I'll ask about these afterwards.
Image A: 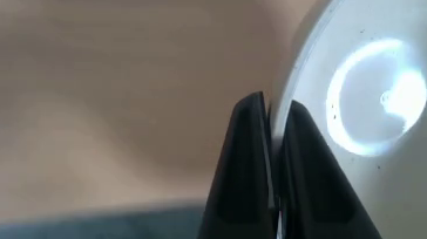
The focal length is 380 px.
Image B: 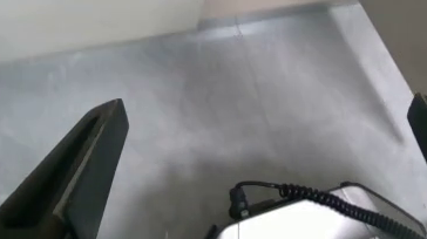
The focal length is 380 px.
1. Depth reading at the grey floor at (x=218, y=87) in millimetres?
~775 mm
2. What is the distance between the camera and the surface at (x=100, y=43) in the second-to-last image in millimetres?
~186 mm
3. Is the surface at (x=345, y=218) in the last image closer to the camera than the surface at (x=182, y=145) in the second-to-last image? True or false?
false
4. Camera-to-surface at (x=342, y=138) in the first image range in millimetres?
~161 mm
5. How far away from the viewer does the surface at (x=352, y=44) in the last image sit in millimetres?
~846 mm
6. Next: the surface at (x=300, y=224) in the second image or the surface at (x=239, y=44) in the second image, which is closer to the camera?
the surface at (x=300, y=224) in the second image
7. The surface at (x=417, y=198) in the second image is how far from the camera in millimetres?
~851 mm
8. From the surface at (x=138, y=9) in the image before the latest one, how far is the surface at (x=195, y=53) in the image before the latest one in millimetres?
~35 mm
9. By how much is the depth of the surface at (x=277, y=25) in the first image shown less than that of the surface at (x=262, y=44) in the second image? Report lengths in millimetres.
582 mm
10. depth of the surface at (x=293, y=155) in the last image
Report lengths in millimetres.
~812 mm
